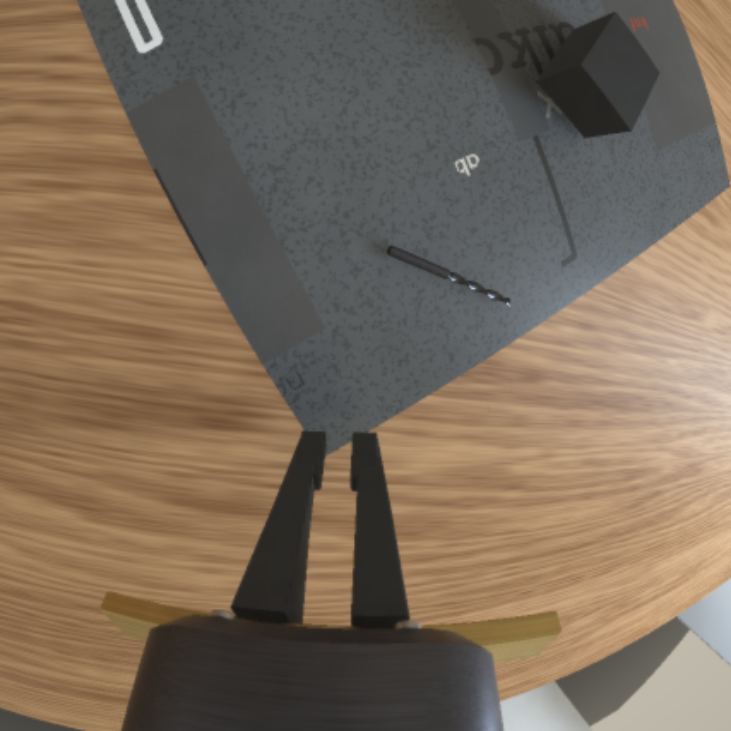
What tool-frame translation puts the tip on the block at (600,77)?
9.2 cm right, 12.2 cm up, 4.2 cm forward
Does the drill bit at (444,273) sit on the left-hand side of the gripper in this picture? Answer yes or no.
no
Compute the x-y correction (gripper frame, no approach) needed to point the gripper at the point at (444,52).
3.6 cm right, 12.4 cm up
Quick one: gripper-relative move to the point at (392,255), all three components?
1.7 cm right, 5.4 cm up, 2.8 cm forward
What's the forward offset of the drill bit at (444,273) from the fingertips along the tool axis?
3.1 cm
